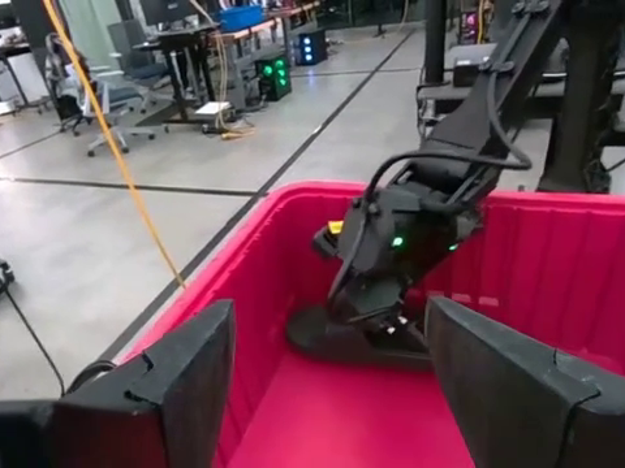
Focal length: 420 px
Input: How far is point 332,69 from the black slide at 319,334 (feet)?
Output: 18.9 ft
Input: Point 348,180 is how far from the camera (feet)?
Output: 9.7 ft
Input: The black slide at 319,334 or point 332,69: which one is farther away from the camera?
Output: Point 332,69
